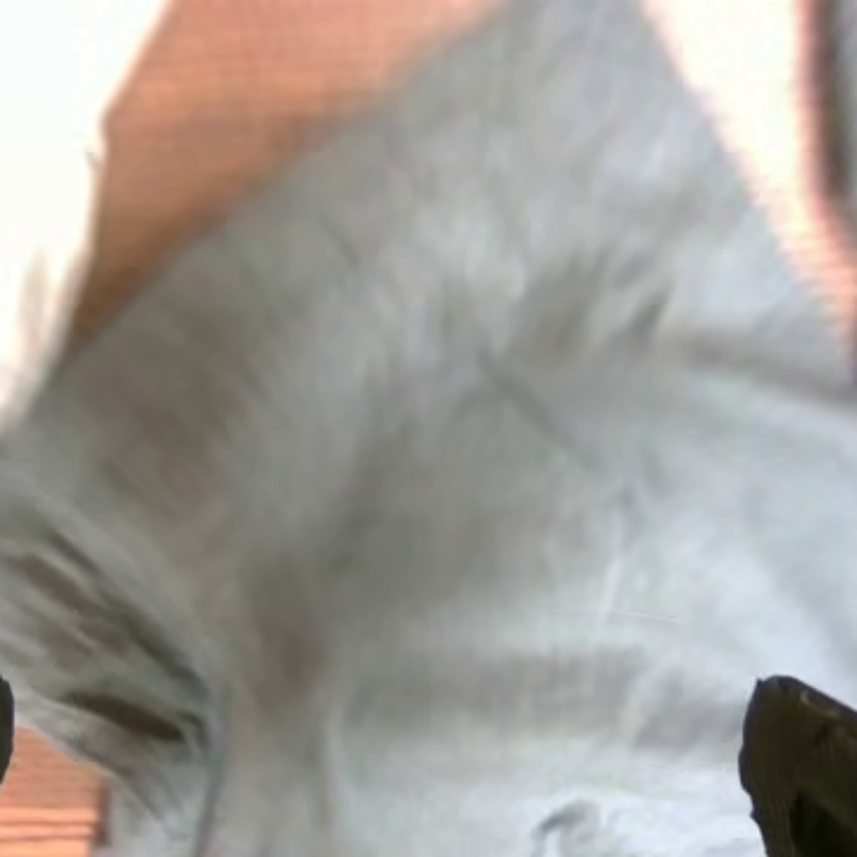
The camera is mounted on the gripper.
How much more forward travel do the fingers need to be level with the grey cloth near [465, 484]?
around 12.1 centimetres
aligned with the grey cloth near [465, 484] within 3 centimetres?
no
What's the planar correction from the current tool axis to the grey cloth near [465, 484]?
right by 2.4 centimetres, down by 3.9 centimetres
